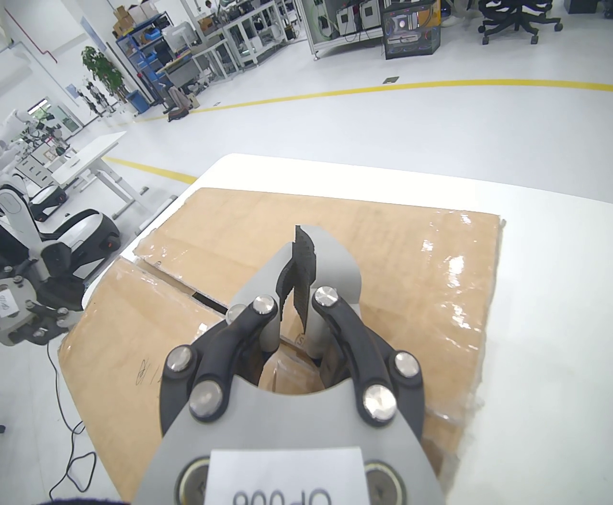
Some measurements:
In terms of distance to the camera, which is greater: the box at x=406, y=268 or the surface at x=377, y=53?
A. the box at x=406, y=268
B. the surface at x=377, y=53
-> B.
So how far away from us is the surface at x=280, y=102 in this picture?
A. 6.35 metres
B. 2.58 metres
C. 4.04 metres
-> B.
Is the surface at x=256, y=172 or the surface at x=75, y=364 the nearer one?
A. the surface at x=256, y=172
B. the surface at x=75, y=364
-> B.
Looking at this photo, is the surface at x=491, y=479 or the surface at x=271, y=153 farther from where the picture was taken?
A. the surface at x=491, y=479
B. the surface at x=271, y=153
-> B.
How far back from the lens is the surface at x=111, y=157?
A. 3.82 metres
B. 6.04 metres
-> A.
